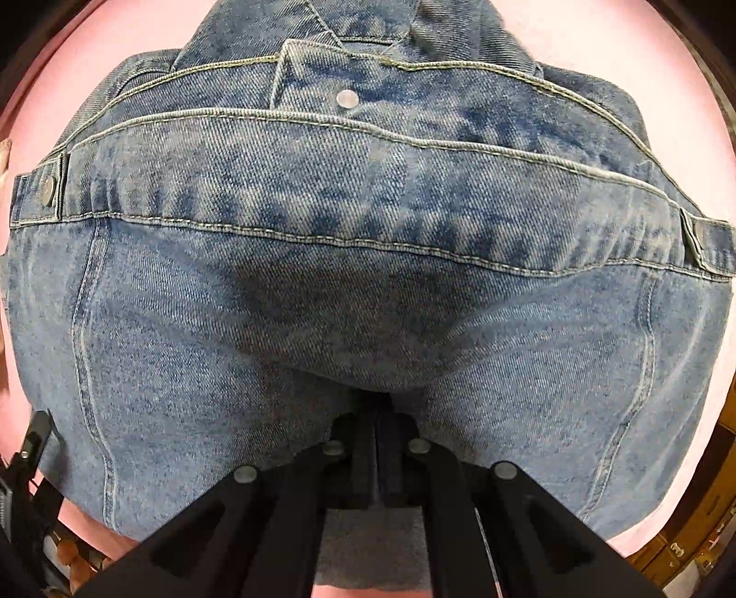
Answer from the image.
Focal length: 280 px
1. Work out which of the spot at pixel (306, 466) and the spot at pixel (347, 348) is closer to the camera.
The spot at pixel (306, 466)
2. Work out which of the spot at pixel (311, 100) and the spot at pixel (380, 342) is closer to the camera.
The spot at pixel (311, 100)
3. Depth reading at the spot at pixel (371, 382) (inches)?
4.0 inches
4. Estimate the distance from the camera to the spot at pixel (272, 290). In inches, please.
3.5 inches
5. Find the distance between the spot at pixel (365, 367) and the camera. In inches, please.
4.0 inches
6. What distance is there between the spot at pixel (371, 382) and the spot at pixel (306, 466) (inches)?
1.6 inches
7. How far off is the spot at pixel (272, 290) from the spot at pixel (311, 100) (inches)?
2.5 inches
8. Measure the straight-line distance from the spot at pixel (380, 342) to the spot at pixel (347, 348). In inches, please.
0.5 inches
